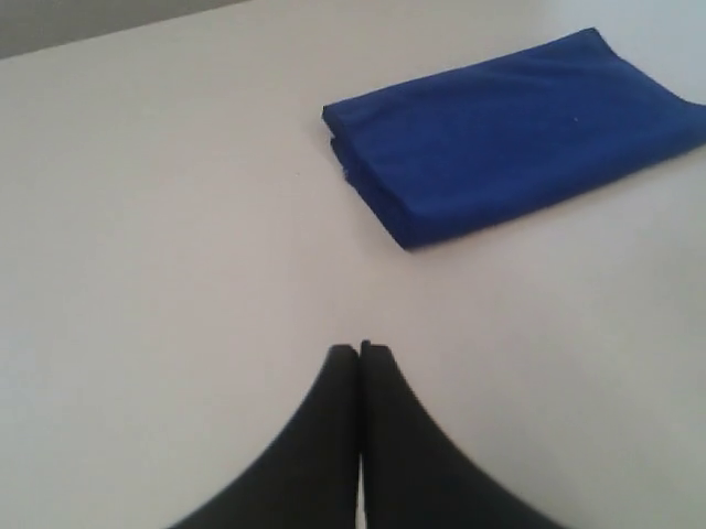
[INFO] est. distance the spot at (638, 287) to the blue towel @ (507, 132): 17cm
[INFO] depth at the spot at (483, 229): 40cm
[INFO] the spot at (420, 490) camera depth: 7cm
